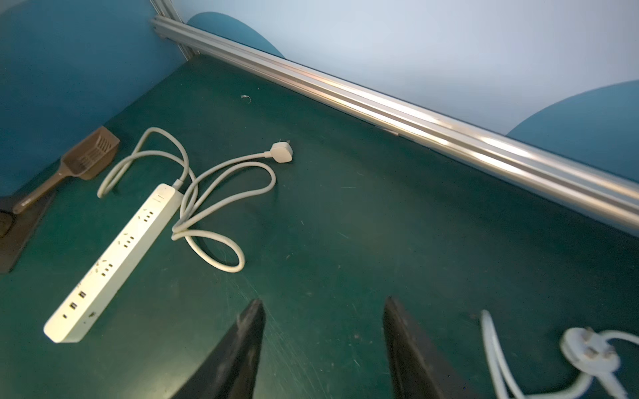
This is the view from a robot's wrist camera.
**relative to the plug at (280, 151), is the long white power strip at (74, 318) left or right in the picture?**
Left.

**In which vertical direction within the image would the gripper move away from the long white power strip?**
Up.

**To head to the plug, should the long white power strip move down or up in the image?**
Up.

